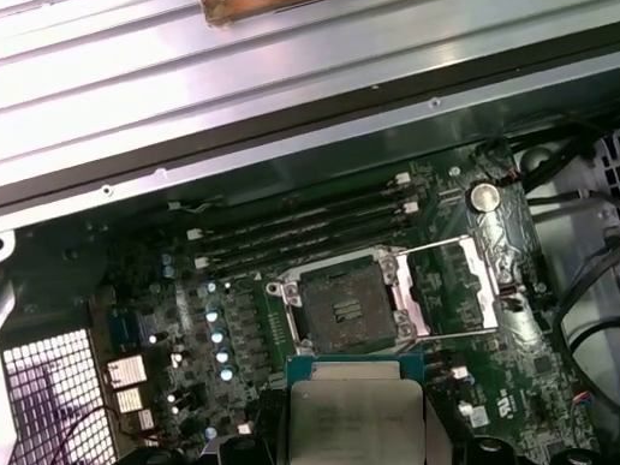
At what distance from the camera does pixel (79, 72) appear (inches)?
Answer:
15 inches
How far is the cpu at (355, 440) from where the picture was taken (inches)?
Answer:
6 inches
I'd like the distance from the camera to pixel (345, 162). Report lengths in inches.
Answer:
12 inches
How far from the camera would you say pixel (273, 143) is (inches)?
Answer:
8 inches
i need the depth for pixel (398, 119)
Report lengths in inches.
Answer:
7 inches
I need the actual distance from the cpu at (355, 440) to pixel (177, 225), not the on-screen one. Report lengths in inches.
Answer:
9 inches
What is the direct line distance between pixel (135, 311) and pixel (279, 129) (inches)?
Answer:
8 inches
